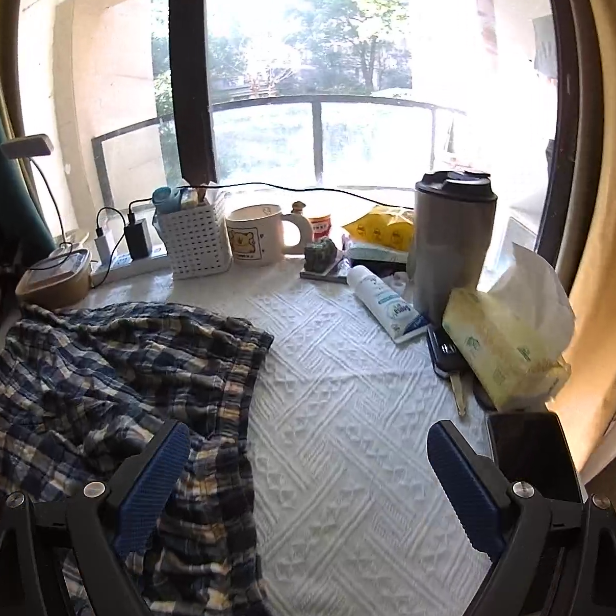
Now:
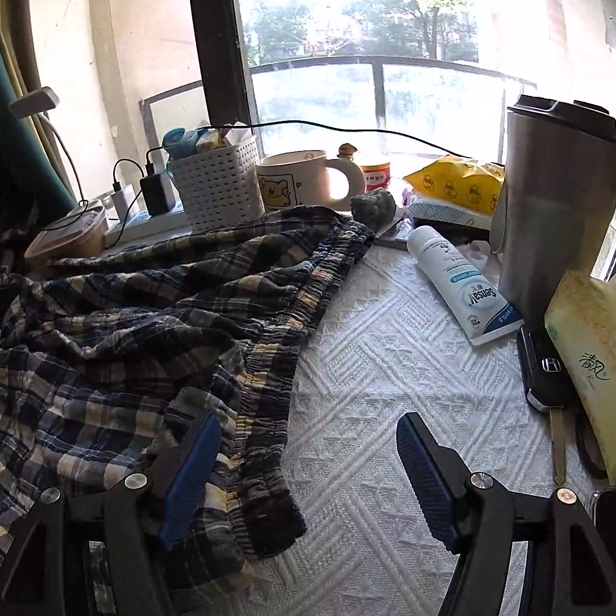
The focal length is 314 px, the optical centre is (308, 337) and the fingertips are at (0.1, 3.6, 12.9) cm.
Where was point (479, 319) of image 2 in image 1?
[399, 326]
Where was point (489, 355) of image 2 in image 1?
[407, 348]
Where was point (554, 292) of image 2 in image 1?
[447, 302]
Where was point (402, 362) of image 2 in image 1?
[350, 357]
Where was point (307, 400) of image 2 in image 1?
[293, 385]
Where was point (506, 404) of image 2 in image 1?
[421, 375]
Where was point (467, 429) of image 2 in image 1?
[396, 391]
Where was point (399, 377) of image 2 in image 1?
[349, 366]
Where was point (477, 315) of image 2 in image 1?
[397, 323]
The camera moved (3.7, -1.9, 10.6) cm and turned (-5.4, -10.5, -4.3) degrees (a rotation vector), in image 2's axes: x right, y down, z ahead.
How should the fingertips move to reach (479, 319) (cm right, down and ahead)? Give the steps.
In image 1: (399, 326)
Lens distortion: too large to triangulate
Depth ≈ 19.6 cm
Right of the camera ≈ 11.9 cm
Down from the camera ≈ -1.3 cm
From the fingertips = (right, down, depth) - fingertips = (11.9, -1.3, 19.6) - (0.1, 3.6, 12.9) = (11.8, -4.9, 6.7) cm
Is that point where the fingertips would close? no
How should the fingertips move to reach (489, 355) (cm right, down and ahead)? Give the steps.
In image 1: (407, 348)
Lens distortion: significant, but it mostly cancels in the depth
Without the rotation = (407, 348) rotated by (5.4, 10.5, 4.3) degrees = (475, 328)
Shift in y = 328 - 355 = -27 px
Pixels from centre = 328 - 337 = -9 px
Depth = (focal length * move down - pixels from centre * move ahead) / shift = (314 * (-1.9) - (-9) * 10.6) / (-27) = (-596.6 - (-95.4)) / (-27) = -501.2 / (-27) = 18.6 cm
Right of the camera ≈ 12.2 cm
Down from the camera ≈ 1.2 cm
From the fingertips = (right, down, depth) - fingertips = (12.2, 1.2, 18.6) - (0.1, 3.6, 12.9) = (12.1, -2.4, 5.7) cm
Is that point where the fingertips would close? no
